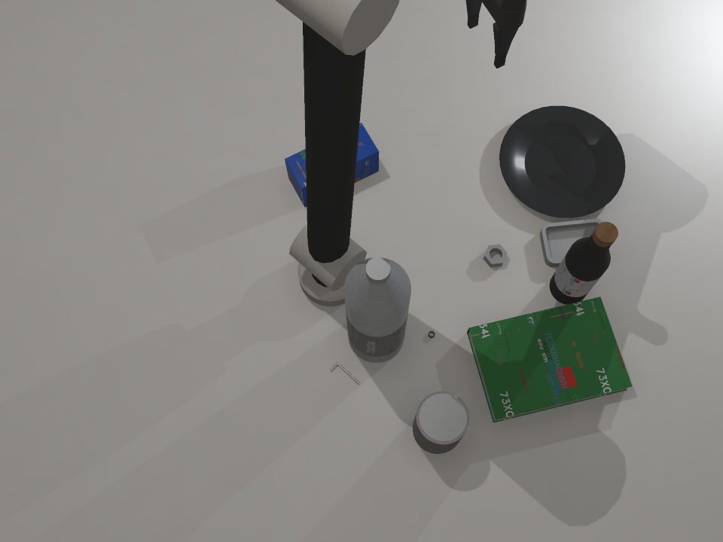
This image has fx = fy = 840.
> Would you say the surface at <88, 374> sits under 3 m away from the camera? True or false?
true
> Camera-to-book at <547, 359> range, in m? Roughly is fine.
1.3
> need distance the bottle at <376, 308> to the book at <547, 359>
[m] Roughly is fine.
0.3
